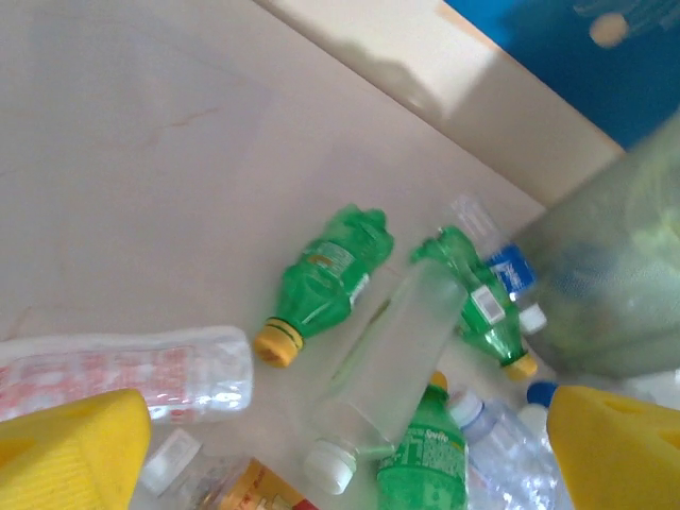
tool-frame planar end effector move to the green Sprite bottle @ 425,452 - 0.054 meters right, then 0.166 meters down
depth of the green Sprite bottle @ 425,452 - 0.276 meters
